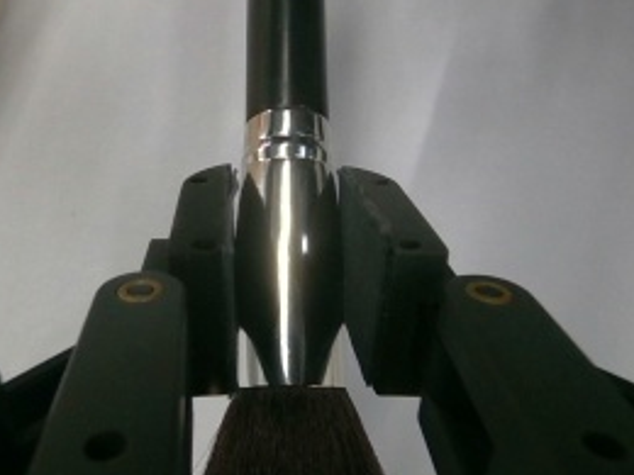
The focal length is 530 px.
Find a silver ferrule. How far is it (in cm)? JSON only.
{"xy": [286, 244], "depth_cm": 9.9}
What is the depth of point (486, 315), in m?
0.074
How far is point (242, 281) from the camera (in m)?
0.100
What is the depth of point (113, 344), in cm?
6.9
